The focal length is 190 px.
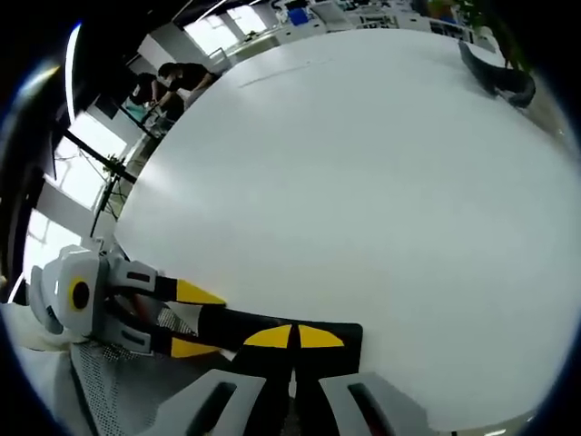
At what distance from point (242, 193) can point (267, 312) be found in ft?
0.468

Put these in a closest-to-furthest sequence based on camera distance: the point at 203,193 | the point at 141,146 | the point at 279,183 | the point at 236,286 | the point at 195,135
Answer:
1. the point at 236,286
2. the point at 279,183
3. the point at 203,193
4. the point at 195,135
5. the point at 141,146

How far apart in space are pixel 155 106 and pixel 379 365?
7.951 feet

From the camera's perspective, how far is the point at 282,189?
0.200 m

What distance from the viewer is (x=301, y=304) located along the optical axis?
0.479ft

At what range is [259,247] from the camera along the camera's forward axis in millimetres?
184

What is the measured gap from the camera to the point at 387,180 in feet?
0.503

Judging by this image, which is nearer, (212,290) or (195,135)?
(212,290)

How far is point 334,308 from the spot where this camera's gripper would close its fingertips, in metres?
0.021

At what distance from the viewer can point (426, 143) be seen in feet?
0.483

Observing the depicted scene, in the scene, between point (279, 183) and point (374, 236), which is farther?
point (279, 183)

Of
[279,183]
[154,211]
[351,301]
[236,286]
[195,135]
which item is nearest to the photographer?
[351,301]

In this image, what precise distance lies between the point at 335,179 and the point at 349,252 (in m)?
0.075

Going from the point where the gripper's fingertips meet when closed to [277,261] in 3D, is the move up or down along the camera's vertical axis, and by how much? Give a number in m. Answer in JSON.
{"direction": "up", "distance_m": 0.032}

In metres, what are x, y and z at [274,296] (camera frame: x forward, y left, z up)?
(0.158, 0.015, -0.053)

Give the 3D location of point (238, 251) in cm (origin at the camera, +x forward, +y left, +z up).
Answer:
(19.4, 5.6, -1.7)

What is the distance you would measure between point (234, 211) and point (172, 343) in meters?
0.160

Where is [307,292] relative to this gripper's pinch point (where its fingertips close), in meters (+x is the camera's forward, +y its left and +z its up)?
(0.020, 0.000, 0.009)

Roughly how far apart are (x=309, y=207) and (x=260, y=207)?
0.187 feet

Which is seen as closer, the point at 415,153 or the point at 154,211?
the point at 415,153

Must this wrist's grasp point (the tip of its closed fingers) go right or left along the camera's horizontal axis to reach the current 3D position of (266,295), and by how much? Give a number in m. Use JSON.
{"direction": "left", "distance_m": 0.034}

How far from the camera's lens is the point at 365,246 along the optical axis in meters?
0.142

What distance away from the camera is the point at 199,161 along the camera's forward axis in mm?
327

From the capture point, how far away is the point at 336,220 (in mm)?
161

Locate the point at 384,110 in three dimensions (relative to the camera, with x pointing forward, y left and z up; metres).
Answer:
(0.186, -0.117, 0.158)

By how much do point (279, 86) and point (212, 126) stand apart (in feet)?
0.599

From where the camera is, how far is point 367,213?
151 millimetres
